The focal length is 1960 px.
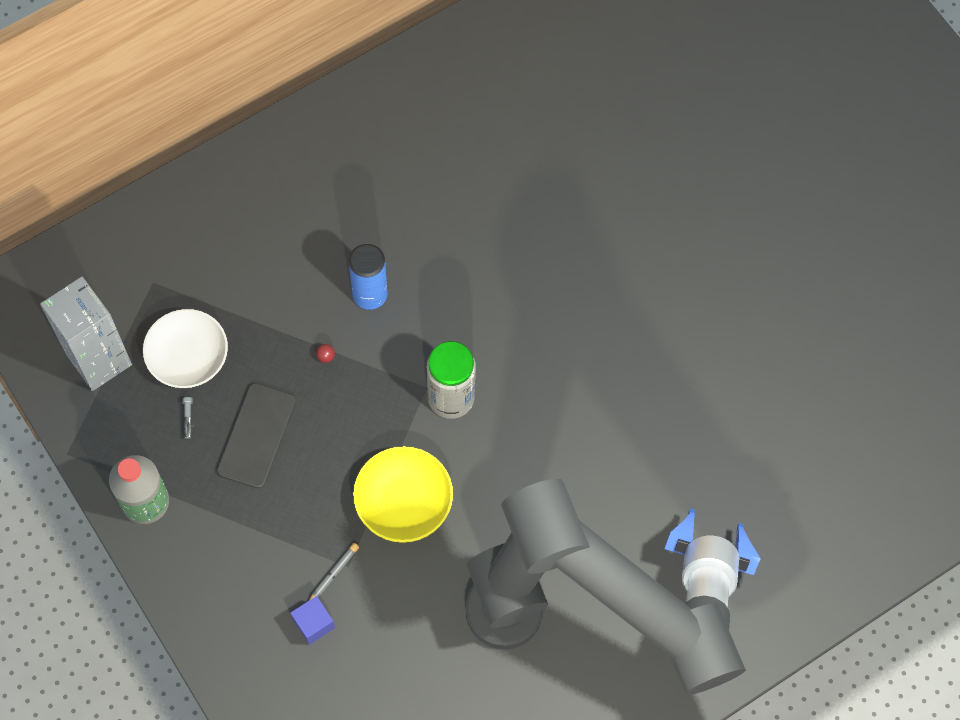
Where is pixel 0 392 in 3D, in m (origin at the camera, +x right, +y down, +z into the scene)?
(-0.932, 0.063, 3.805)

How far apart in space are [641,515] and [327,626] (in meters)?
0.484

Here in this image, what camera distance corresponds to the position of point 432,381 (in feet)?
9.113

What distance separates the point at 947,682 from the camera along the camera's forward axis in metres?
3.634

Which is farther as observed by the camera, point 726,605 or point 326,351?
point 326,351

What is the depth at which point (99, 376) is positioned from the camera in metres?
2.877

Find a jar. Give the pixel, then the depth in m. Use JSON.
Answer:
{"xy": [451, 379], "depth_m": 2.758}

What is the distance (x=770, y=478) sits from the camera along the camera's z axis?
113.15 inches

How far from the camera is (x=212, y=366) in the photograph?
2.912 metres

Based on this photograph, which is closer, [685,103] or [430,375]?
[430,375]

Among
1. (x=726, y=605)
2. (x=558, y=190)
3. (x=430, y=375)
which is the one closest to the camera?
(x=726, y=605)

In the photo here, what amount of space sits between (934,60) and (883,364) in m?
0.532

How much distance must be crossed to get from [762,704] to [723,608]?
1136 mm

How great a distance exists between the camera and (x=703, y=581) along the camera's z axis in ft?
8.481

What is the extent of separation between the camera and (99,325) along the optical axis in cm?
273.7

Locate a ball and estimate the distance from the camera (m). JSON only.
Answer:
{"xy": [325, 353], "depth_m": 2.902}

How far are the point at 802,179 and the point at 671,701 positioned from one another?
847 millimetres

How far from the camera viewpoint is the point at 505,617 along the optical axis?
2.612m

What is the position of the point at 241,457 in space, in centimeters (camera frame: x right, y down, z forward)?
(-34.9, 14.3, 286.4)
